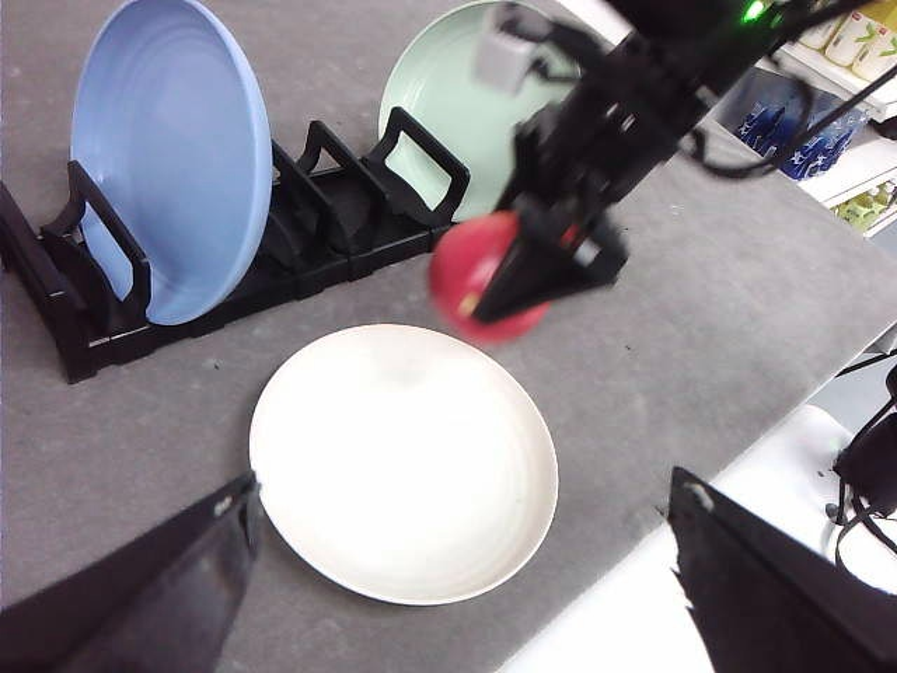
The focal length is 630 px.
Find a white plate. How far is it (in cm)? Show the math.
Position in the image: (402, 461)
Edges: (252, 464), (555, 464)
Span in the image = 555 - 252 = 303 px
Physical span ≈ 20.0 cm
Depth = focal length * physical span / span in the image = 630 * 20.0 / 303 = 41.6 cm
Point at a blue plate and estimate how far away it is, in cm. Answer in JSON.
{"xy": [170, 125], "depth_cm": 43.1}
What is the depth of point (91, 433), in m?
0.384
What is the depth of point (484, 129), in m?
0.601
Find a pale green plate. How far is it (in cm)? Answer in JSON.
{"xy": [471, 118], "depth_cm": 60.8}
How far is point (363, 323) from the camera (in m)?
0.507
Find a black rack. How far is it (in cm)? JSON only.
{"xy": [101, 328], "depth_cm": 40.4}
